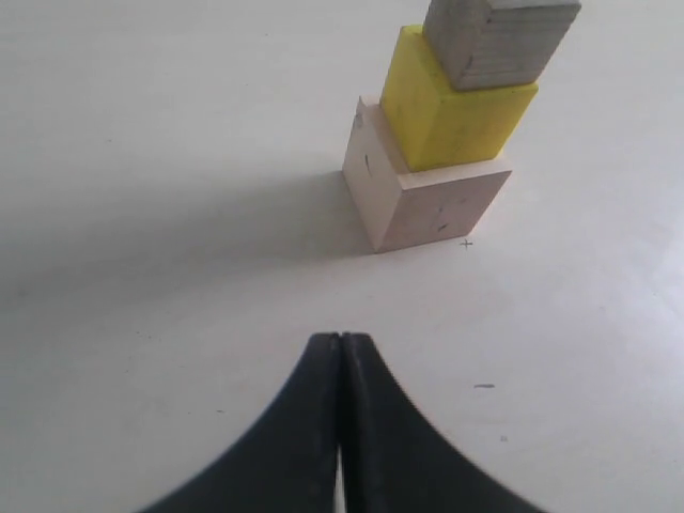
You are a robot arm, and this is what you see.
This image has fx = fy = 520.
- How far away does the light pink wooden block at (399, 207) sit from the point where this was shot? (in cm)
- 33.0 cm
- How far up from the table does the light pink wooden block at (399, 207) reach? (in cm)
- 7.9 cm
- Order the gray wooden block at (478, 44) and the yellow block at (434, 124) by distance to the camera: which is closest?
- the gray wooden block
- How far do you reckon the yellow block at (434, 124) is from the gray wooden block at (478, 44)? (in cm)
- 5.0 cm
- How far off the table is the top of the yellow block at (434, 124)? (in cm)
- 13.8 cm
